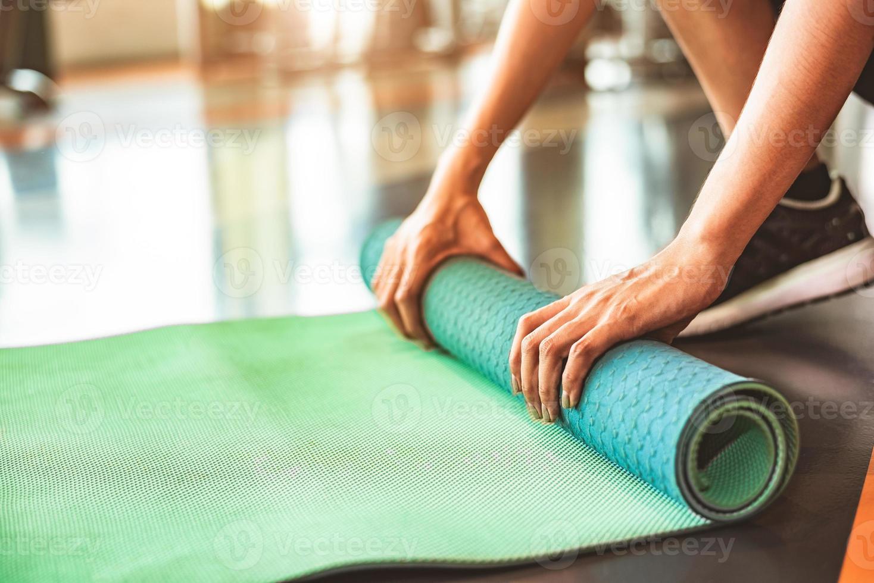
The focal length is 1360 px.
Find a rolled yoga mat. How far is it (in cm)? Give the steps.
Location: (627, 394)
Edges: (364, 251), (784, 482)
Size in pixels = √((784 - 364)² + (482 - 251)²) = 479 px
Physical size ≈ 46.0 cm
Depth = focal length · physical size / size in pixels = 1360 · 46.0 / 479 = 130.6 cm
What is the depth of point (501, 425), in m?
1.511
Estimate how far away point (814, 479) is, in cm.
136.8
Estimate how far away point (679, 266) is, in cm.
137.8
